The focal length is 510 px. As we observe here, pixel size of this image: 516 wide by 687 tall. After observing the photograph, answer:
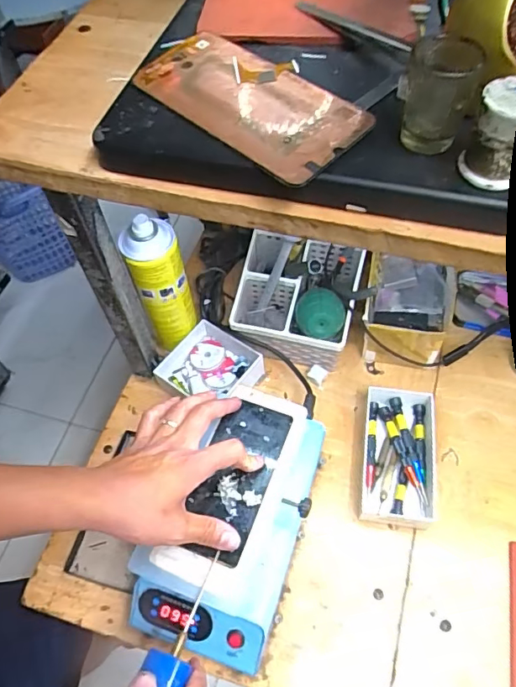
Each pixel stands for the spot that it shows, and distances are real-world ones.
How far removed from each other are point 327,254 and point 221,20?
358mm

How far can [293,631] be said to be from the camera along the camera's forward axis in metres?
0.524

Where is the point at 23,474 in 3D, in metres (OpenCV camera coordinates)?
(-0.172, 0.096, 0.372)

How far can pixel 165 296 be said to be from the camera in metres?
0.598

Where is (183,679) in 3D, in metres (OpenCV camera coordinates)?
(-0.054, 0.246, 0.372)

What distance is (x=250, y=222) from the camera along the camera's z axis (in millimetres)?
305

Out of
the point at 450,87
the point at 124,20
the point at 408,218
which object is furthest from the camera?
the point at 124,20

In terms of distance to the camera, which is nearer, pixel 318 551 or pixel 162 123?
pixel 162 123

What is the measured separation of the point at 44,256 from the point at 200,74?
148.1 cm

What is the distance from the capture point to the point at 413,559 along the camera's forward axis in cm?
54.9

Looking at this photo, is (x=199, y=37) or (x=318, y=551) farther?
(x=318, y=551)

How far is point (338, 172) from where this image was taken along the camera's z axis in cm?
27.2

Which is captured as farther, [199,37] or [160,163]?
[199,37]

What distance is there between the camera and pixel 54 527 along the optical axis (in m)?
0.379

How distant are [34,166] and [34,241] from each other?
141.2cm

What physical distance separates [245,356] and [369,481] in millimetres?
220

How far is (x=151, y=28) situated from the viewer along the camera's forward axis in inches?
15.46

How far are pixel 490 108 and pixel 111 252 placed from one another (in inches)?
14.94

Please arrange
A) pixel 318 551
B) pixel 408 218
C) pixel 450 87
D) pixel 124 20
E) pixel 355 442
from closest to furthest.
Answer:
pixel 450 87
pixel 408 218
pixel 124 20
pixel 318 551
pixel 355 442

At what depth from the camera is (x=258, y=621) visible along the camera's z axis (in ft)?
1.506

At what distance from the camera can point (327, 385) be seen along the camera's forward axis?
26.14 inches

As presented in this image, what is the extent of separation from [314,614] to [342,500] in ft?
0.405

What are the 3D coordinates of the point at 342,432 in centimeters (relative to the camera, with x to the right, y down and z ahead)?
(10.5, 11.1, 63.1)
